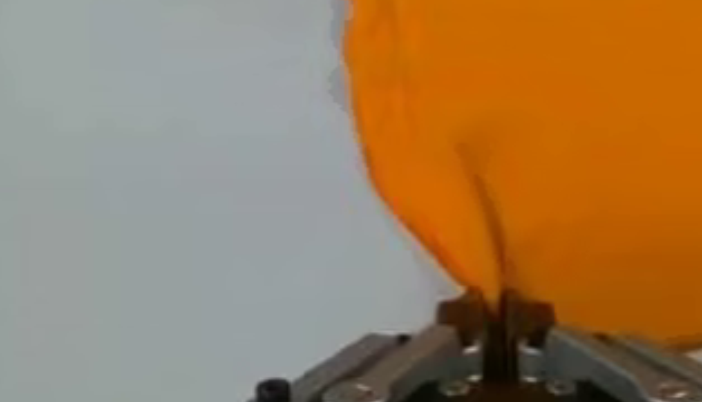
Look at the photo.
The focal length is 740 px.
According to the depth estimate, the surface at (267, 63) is 0.352 metres from the camera.
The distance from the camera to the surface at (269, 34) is 0.371 metres.
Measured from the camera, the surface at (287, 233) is 0.273 metres away.
